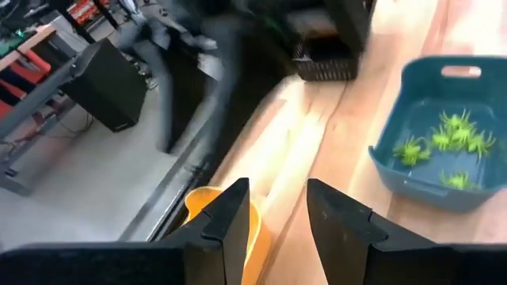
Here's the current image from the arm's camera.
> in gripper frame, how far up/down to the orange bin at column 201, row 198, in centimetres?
It's 10.1 cm down in the gripper's frame.
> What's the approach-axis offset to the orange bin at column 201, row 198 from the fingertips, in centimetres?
15.6 cm from the fingertips.
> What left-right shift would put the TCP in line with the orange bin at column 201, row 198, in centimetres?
Best guess: 7.2 cm to the left.
